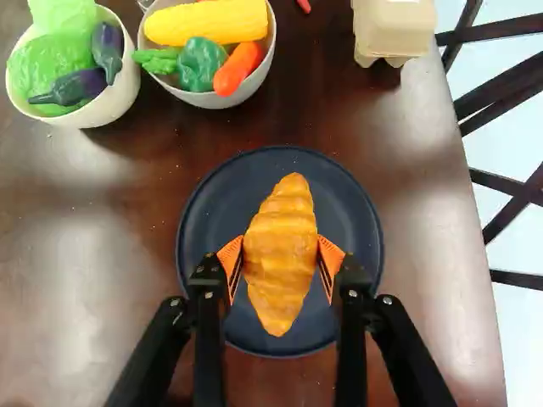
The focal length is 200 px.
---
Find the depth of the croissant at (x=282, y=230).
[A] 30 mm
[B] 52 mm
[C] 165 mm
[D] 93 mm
C

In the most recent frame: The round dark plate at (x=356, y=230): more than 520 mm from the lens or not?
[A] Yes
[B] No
B

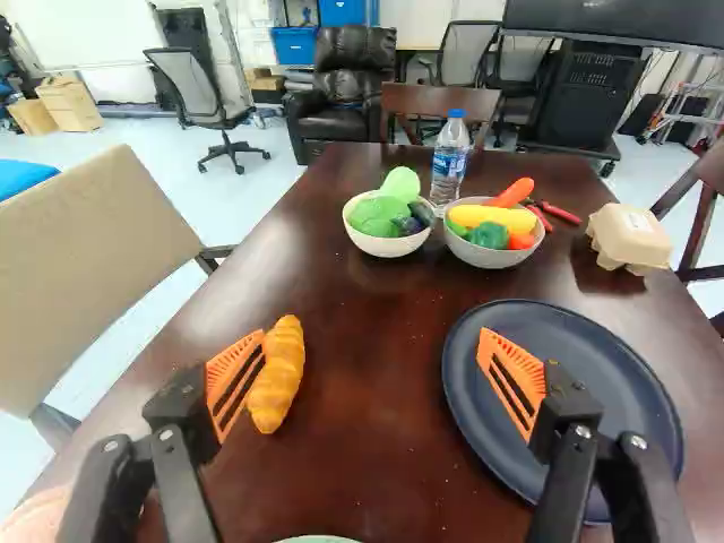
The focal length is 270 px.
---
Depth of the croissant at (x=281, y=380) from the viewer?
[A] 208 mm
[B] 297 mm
B

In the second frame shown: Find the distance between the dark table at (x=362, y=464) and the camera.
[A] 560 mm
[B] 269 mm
B

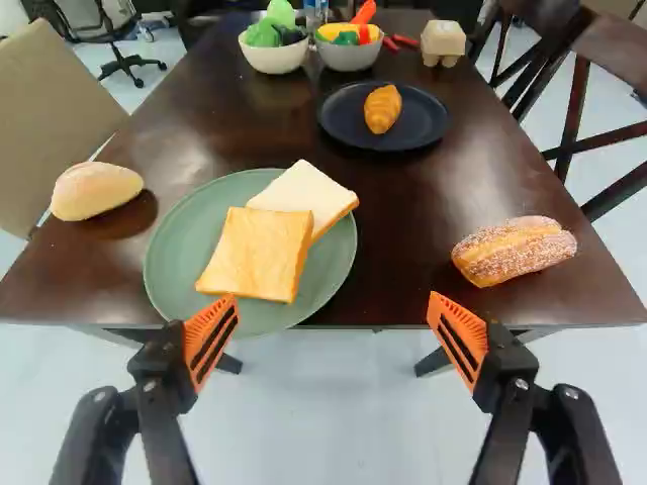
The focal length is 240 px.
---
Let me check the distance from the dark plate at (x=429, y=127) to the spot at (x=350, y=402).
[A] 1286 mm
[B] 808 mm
B

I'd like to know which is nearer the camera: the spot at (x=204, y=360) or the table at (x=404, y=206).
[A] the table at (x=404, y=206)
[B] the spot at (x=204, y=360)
B

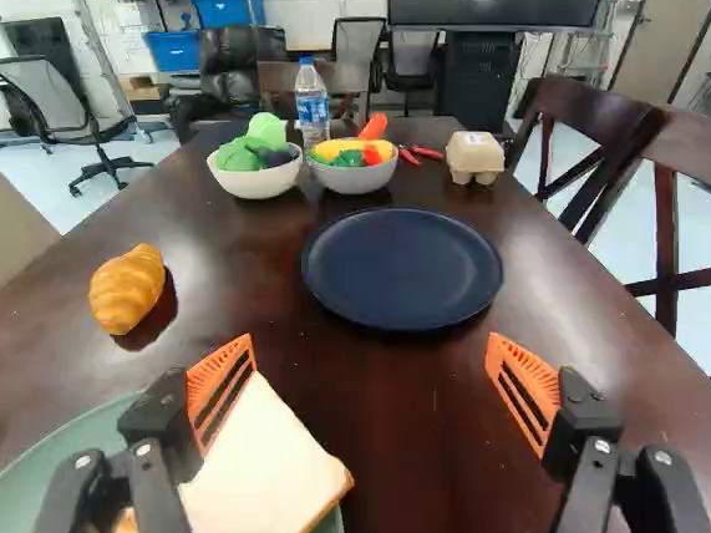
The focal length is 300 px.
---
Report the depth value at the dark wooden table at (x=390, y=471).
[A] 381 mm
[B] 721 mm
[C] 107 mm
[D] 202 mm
D

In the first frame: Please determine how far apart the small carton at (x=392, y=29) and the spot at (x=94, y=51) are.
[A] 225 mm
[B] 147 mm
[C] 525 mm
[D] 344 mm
D

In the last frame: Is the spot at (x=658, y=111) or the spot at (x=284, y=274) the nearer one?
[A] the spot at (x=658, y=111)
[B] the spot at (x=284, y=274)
B

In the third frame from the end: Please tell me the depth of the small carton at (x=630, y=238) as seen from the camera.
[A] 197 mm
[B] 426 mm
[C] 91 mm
B

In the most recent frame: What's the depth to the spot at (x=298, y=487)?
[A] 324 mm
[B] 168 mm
B

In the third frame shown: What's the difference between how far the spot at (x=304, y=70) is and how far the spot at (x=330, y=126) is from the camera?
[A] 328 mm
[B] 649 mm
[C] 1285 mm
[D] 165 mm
D

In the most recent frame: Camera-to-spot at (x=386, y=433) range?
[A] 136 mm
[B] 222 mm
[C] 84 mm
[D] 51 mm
B

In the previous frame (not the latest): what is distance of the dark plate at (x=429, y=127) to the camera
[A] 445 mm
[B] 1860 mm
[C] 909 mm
A

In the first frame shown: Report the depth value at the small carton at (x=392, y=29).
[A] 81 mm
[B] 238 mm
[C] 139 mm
B

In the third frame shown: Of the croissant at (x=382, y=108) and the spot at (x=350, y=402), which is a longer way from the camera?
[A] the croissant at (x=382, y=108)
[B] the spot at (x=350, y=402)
B

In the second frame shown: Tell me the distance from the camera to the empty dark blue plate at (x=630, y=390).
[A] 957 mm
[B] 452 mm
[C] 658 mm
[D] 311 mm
D

